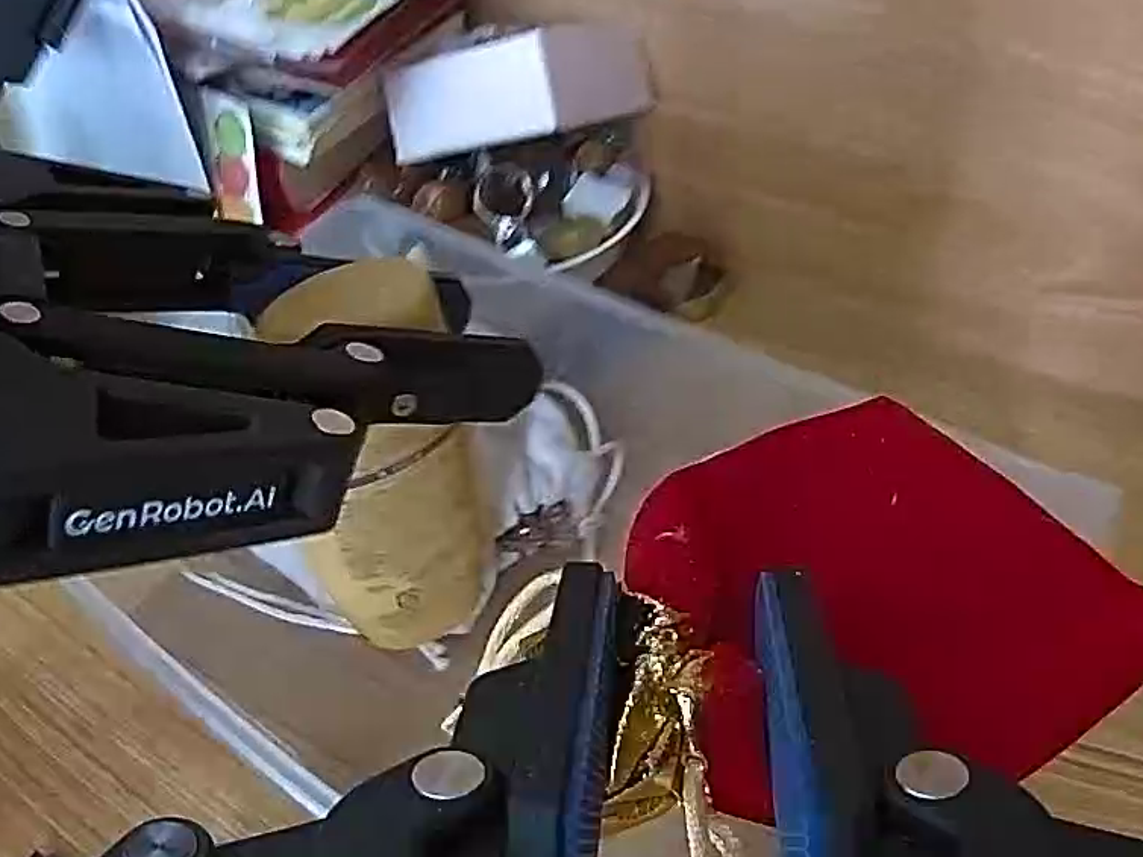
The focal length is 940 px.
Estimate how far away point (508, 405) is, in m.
0.191
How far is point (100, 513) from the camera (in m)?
0.099
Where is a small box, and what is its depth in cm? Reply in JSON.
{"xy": [567, 73], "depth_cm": 29.8}
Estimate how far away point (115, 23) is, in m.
0.259
